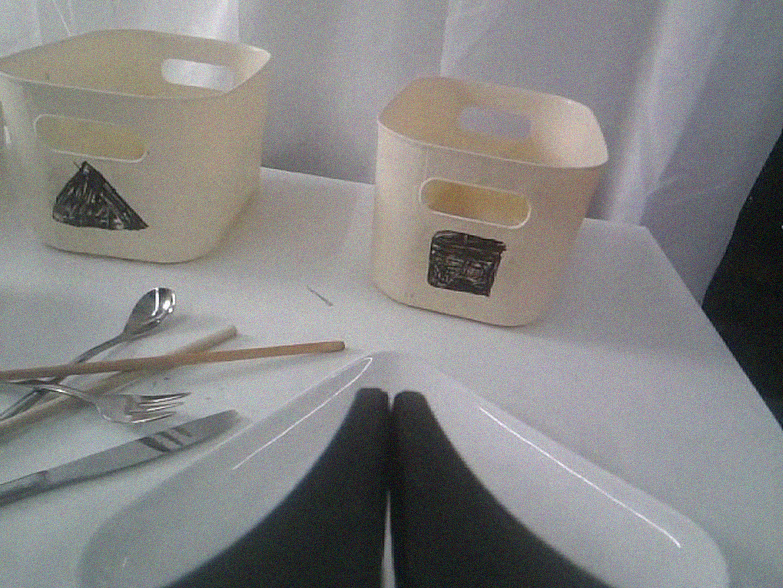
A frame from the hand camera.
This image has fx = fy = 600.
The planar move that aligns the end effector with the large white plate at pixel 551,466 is 0.096 m to the right and 0.157 m down.
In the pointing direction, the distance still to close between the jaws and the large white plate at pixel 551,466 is 0.186 m.
